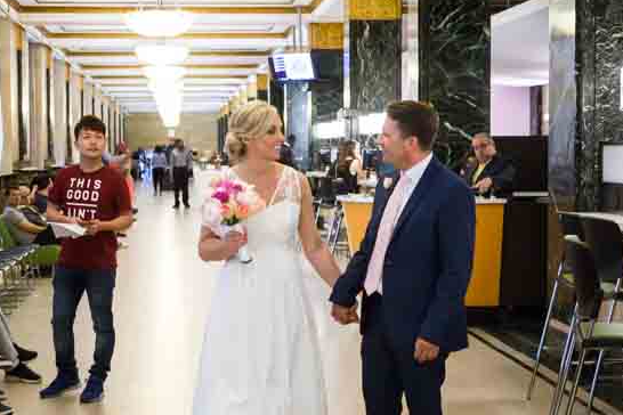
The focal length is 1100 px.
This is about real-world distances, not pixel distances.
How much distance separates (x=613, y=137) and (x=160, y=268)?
6.30 meters

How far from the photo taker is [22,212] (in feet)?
35.3

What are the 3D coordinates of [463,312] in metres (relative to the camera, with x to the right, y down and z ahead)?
(0.52, 0.36, 3.76)

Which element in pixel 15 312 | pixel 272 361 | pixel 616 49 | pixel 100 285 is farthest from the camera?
pixel 15 312

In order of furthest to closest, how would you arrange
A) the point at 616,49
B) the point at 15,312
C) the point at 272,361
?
the point at 15,312 → the point at 616,49 → the point at 272,361

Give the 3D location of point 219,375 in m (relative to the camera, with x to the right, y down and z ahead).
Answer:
(-0.33, 0.60, 3.88)

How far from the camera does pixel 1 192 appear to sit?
16.8 m

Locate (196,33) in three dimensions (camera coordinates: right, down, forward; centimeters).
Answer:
(-245, -371, 2344)

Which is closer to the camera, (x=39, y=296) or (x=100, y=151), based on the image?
(x=100, y=151)

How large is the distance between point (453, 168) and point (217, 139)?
4929cm

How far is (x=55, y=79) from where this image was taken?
27297 millimetres

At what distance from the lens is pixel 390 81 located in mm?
16432

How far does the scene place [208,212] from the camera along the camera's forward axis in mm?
3918

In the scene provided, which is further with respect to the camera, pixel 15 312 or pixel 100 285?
pixel 15 312

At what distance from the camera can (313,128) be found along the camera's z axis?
21.9m

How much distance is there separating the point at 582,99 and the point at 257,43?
59.3 ft

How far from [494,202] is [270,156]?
16.0ft

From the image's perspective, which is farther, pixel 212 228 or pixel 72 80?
pixel 72 80

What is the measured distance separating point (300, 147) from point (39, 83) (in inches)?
228

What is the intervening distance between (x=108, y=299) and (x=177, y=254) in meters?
8.13

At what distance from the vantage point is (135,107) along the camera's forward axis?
60.3 meters

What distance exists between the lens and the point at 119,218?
604 cm

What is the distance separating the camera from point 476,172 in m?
9.84
